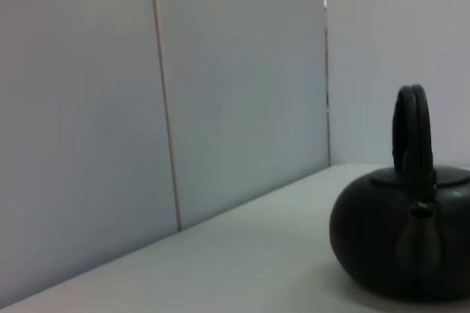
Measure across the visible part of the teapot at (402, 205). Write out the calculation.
Real span ≈ 15.4 cm
Edges: (402, 86), (402, 298)
Span in pixels = 298 − 86 = 212 px
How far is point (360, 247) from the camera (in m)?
0.36
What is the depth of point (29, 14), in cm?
42.8
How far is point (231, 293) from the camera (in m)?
0.41
